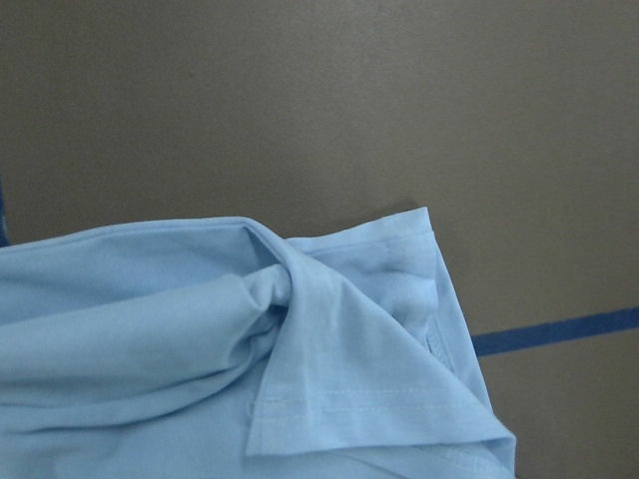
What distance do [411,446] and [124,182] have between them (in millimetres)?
165

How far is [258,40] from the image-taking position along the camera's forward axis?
20.4 centimetres

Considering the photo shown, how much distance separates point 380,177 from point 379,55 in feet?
0.183

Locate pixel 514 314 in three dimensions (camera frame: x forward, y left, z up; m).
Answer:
(0.211, -0.088, -0.035)

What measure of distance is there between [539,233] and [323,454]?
0.138 m

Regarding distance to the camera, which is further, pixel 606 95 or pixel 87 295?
pixel 606 95

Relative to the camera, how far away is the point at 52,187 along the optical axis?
0.632ft

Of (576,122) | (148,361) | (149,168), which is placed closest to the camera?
(148,361)

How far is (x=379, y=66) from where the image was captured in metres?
0.210

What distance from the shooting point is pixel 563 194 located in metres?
0.216

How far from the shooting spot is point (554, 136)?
0.713 ft

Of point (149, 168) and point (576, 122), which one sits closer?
point (149, 168)

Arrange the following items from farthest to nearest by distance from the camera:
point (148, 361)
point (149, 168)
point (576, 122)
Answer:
point (576, 122) → point (149, 168) → point (148, 361)

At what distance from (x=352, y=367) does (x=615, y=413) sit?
0.423 ft

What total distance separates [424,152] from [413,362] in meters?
0.093

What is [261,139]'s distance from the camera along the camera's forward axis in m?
0.203

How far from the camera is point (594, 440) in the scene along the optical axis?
8.34 inches

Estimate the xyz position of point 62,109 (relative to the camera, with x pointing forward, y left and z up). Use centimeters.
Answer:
(19.4, 10.9, 5.4)

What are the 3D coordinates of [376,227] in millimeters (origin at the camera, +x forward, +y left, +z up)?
(197, -24, 5)

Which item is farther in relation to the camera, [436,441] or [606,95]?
[606,95]

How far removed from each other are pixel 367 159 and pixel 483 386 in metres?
0.113

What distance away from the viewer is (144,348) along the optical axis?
17.1cm

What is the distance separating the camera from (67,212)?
0.633ft
